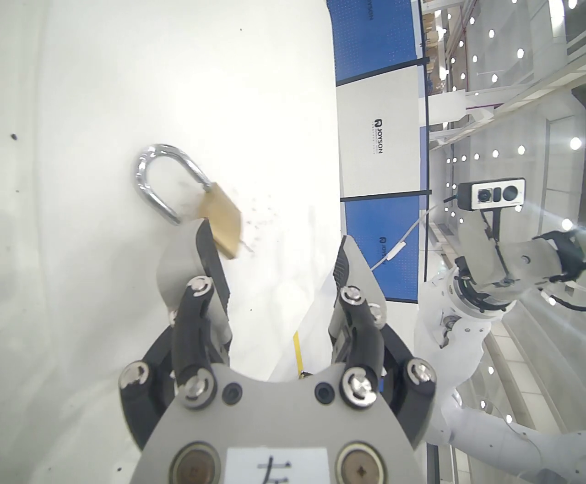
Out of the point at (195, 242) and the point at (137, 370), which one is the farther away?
The point at (195, 242).
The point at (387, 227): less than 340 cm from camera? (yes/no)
Yes.
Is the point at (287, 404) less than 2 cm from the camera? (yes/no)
No.
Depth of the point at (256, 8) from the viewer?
20.7 cm.
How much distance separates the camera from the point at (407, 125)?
223.9 cm.
